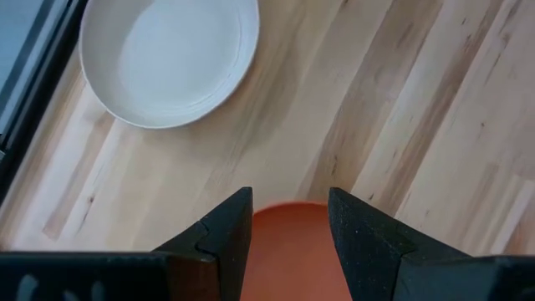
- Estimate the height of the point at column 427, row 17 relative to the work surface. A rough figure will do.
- It's 0.00 m up.
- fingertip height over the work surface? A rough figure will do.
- The tips are 0.16 m up.
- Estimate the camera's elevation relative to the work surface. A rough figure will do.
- The camera is at 0.27 m.
